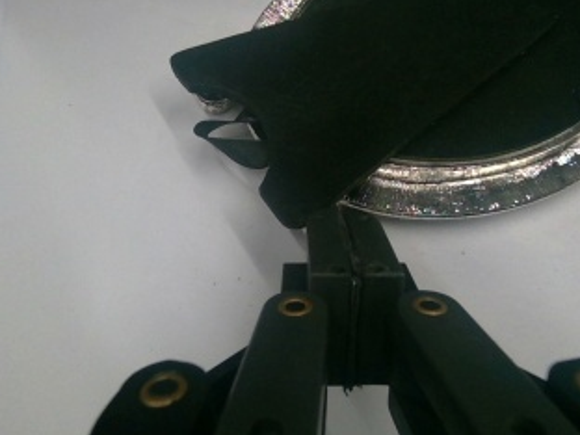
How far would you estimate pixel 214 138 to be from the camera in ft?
0.41

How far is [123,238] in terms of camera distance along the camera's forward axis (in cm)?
11.6

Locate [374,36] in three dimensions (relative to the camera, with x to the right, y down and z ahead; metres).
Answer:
(0.027, -0.058, 0.127)

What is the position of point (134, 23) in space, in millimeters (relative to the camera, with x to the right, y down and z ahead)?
(-58, -73, 152)

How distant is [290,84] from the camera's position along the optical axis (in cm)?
10.6

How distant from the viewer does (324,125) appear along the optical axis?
101 mm

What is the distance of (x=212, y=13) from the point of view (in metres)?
0.16

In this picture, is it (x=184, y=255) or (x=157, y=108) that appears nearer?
(x=184, y=255)

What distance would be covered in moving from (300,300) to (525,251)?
0.09 m

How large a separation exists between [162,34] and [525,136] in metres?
0.13

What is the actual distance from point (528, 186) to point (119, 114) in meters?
0.13

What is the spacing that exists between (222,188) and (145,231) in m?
0.03

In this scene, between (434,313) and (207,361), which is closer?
(434,313)

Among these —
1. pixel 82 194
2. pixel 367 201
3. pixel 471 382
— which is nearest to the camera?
pixel 471 382

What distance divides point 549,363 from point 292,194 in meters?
0.08

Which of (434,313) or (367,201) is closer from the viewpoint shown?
(434,313)

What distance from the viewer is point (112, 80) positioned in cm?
14.0

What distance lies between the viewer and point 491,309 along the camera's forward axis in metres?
0.11

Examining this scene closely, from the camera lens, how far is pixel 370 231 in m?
0.08

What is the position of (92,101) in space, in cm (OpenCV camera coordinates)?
(-6.6, -3.9, 13.6)

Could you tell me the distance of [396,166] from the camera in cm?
10.2

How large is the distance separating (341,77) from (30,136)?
9.9cm

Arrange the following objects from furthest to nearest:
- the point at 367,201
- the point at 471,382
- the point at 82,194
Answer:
the point at 82,194 → the point at 367,201 → the point at 471,382
